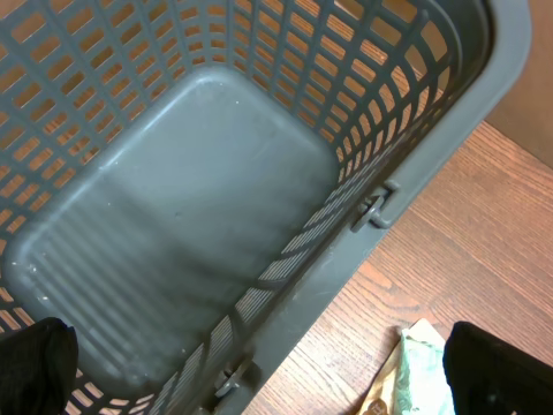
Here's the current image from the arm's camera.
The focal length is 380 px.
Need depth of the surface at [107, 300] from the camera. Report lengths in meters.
0.39 meters.
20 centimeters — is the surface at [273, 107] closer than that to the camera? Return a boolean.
False
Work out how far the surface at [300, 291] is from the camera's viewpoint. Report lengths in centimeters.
16 centimeters.
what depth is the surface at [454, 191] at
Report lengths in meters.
0.49 meters.
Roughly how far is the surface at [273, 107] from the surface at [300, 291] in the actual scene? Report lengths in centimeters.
34 centimeters.
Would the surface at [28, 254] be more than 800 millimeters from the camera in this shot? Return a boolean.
False
